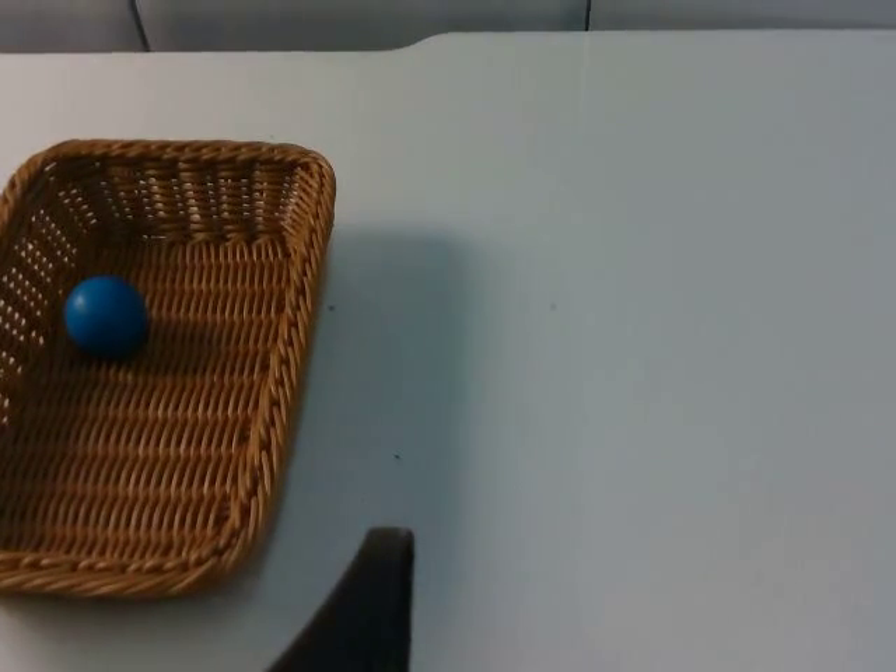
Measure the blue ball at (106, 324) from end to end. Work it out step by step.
Physical size ~ 4.5 cm
Edge pixels: (106, 276), (106, 357)
Size in pixels = 357 - 276 = 81 px
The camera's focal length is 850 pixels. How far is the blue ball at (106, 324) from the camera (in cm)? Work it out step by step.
Depth = focal length * physical size / size in pixels = 850 * 4.5 / 81 = 47.2 cm
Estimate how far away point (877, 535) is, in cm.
42.5
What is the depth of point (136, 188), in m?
0.54
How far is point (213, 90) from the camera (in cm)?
69.9
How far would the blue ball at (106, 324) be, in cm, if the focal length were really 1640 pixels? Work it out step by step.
Depth = focal length * physical size / size in pixels = 1640 * 4.5 / 81 = 91.1 cm
